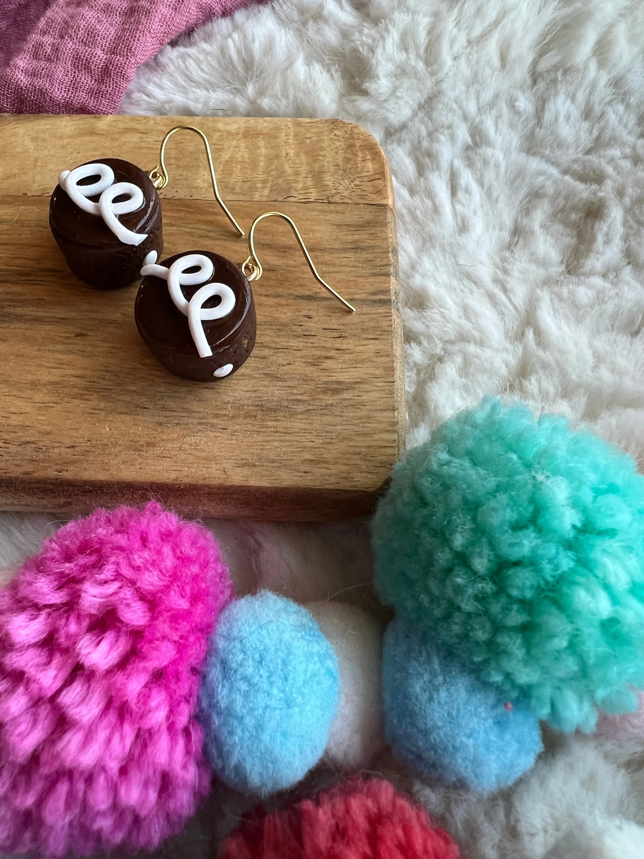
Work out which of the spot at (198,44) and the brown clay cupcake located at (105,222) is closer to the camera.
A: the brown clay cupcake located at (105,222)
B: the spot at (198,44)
A
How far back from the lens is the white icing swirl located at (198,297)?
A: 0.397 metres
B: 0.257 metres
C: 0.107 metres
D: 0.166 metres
C
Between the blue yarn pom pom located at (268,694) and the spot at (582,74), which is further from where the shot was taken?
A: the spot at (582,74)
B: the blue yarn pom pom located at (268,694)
A
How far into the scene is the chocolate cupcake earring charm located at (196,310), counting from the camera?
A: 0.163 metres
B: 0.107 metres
B
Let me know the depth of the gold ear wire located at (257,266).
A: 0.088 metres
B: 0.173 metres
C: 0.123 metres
C
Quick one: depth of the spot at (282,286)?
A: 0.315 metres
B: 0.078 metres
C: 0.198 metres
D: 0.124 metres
D
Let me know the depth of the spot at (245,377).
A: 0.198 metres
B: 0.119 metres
B
